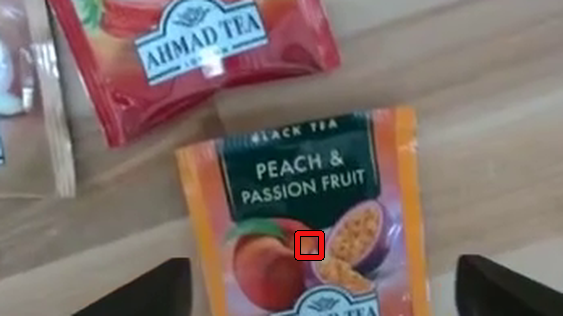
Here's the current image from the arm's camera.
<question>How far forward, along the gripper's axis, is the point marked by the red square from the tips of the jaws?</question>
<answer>About 4.2cm</answer>
